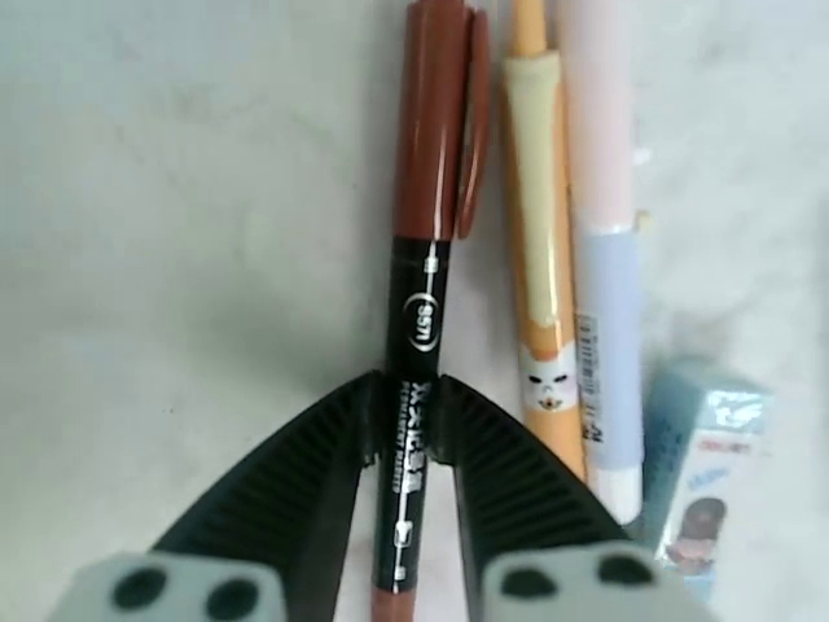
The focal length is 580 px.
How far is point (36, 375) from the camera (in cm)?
11.4
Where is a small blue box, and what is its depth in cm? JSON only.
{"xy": [700, 506], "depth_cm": 11.5}
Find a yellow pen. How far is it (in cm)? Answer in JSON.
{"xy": [542, 261], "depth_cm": 11.0}
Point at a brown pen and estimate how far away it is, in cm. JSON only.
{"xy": [428, 156], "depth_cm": 10.3}
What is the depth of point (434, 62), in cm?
10.0
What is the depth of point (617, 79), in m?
0.105
